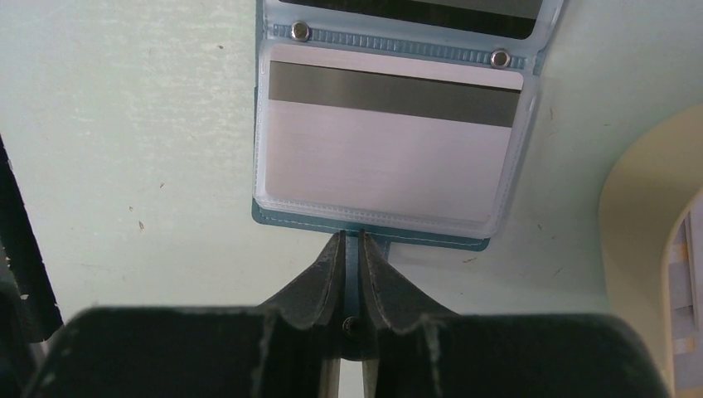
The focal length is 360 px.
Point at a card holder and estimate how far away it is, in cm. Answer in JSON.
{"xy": [399, 87], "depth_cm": 12.0}
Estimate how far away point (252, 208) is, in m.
0.156
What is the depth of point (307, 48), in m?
0.118
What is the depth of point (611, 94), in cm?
13.3
